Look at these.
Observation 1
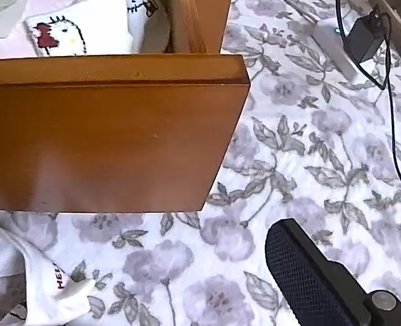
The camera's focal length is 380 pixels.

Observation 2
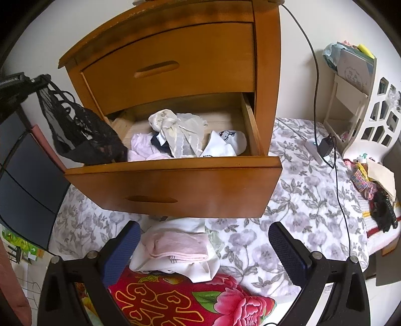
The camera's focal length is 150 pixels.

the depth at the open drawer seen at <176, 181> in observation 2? Maybe 0.194 meters.
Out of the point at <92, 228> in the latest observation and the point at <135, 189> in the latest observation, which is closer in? Going with the point at <135, 189> in the latest observation.
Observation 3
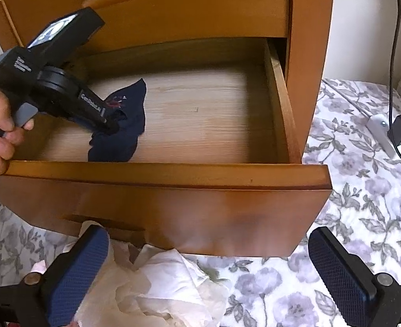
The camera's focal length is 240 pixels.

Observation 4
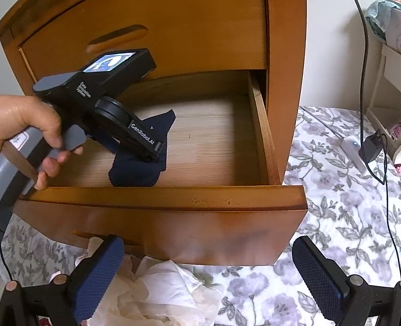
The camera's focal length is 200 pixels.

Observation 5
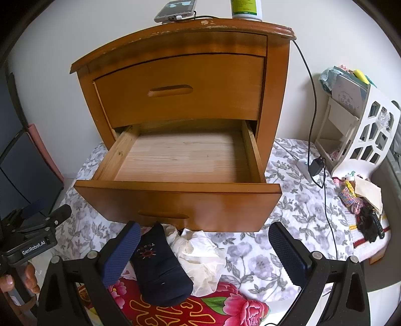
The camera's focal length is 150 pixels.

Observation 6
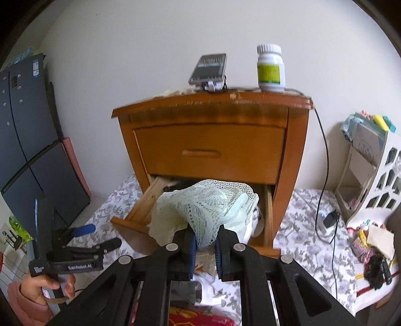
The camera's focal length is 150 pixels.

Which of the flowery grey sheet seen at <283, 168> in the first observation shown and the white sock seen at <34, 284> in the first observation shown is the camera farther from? I'd go with the flowery grey sheet.
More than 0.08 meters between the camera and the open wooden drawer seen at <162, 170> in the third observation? yes
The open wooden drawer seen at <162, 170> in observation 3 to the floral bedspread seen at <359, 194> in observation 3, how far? Roughly 0.409 meters.
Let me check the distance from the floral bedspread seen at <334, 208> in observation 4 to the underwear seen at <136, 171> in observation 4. My estimate is 0.401 meters.
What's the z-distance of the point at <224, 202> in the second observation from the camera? I'd estimate 0.226 meters.
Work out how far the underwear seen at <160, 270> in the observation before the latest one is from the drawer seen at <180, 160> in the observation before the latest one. Just about 0.265 meters.
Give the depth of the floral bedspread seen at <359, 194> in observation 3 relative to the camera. Around 0.388 meters.
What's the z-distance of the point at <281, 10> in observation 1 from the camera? Estimated at 0.613 meters.
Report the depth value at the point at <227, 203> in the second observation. 0.227 meters from the camera.
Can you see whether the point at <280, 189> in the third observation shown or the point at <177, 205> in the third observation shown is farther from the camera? The point at <177, 205> in the third observation shown lies farther out.
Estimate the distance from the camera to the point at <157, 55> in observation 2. That's 0.218 meters.
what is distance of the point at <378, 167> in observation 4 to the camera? I'd say 0.399 meters.
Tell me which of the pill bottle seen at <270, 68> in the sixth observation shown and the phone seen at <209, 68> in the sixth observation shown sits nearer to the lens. The pill bottle is in front.
